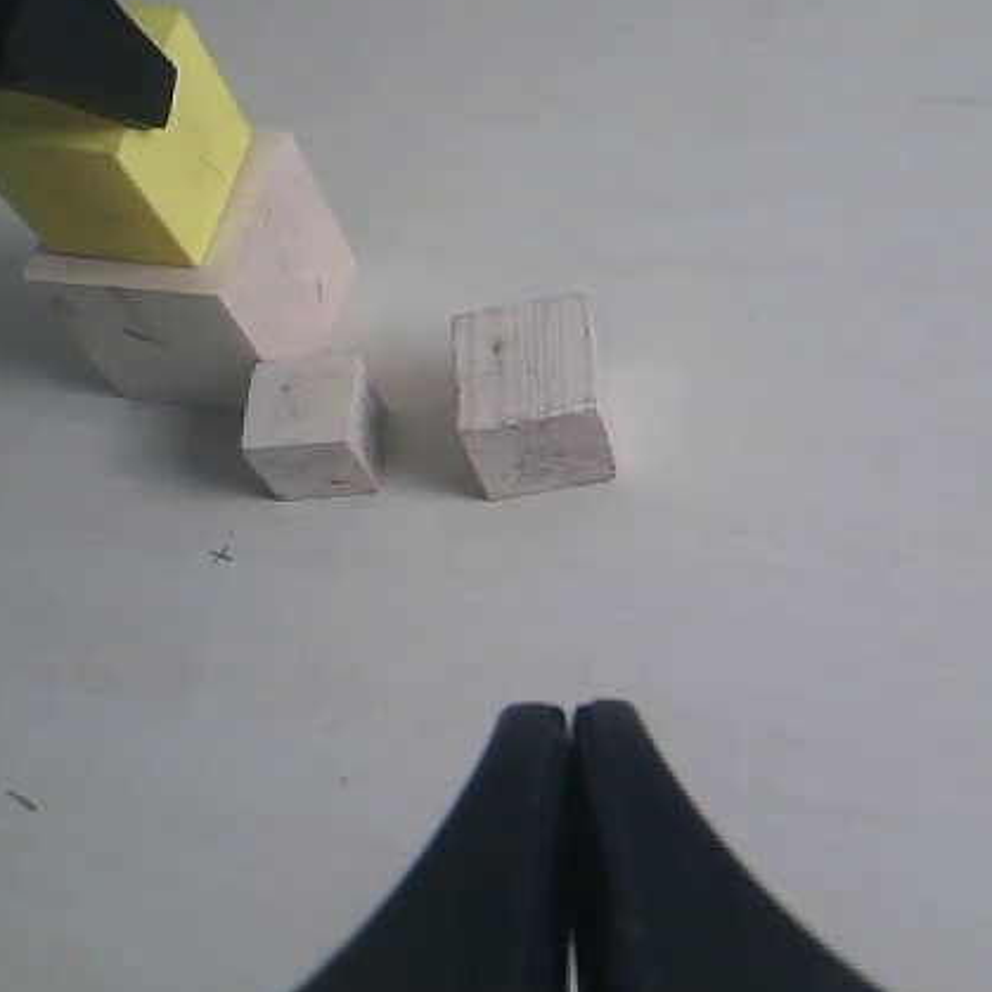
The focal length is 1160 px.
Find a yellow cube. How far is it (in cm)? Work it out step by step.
Location: (102, 190)
Opposite edges: (21, 217), (234, 98)
Size in pixels = sqrt((234 - 21)^2 + (217 - 98)^2) = 244 px
Physical size: about 8.2 cm
Distance = focal length * physical size / size in pixels = 1160 * 8.2 / 244 = 39.0 cm
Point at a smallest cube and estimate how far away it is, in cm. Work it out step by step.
Location: (313, 422)
Opposite edges: (243, 434), (385, 421)
Size in pixels = sqrt((385 - 243)^2 + (434 - 421)^2) = 143 px
Physical size: about 5.3 cm
Distance = focal length * physical size / size in pixels = 1160 * 5.3 / 143 = 43.0 cm
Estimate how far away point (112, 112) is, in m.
0.349
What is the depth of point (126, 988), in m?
0.368
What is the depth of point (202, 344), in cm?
43.4
